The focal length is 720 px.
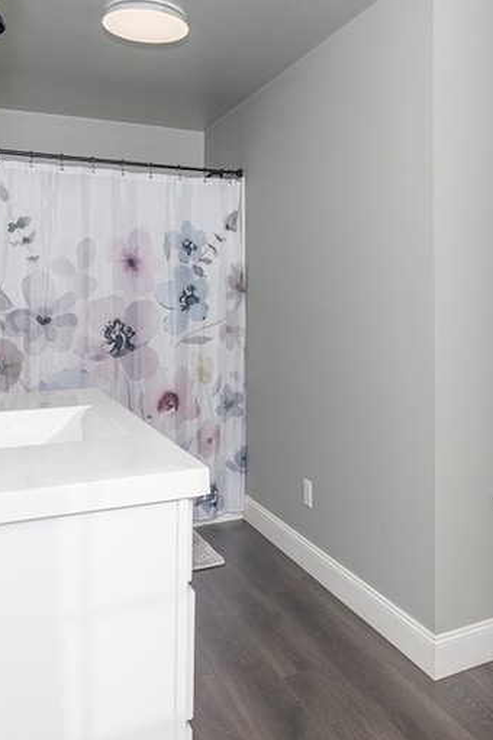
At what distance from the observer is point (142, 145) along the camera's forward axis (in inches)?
178

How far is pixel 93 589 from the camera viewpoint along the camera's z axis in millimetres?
1255

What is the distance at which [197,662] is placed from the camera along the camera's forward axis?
251 centimetres

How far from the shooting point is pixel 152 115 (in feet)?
13.9

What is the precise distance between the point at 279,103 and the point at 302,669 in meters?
2.52

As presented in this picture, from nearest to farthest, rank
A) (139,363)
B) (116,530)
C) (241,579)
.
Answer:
(116,530) < (241,579) < (139,363)

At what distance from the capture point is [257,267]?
3830mm

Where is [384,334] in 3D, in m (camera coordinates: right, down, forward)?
(0.51, -0.13, 2.60)

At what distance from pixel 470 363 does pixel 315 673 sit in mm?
1171

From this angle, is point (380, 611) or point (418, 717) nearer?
point (418, 717)

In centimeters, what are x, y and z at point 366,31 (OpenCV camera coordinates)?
(46, -128, 267)

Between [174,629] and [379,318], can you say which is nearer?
[174,629]

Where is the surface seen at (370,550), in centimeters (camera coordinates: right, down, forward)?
(49, 70, 275)

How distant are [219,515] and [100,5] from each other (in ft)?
8.39

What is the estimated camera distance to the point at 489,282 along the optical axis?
2.40m

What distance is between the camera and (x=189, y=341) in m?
3.89

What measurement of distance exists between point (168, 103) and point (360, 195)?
169 centimetres

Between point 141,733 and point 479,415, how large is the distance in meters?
1.56

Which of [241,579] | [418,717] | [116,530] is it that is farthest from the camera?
[241,579]

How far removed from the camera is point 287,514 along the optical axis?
351 centimetres

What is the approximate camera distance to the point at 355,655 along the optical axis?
98.7 inches

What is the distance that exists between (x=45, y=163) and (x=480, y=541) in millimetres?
2870

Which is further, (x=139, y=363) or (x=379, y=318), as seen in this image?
(x=139, y=363)
